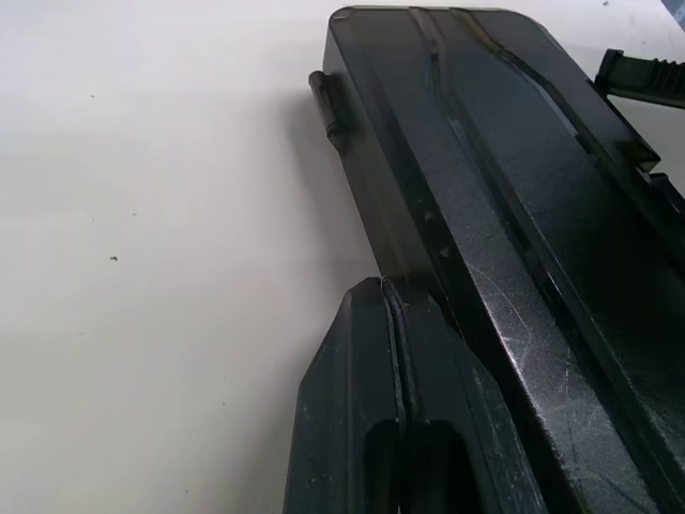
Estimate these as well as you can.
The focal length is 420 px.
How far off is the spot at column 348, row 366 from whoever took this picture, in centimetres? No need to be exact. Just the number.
6

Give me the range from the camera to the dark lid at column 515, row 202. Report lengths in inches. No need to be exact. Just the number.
4

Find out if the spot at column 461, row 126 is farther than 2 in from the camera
yes

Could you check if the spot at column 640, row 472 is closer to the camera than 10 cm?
yes

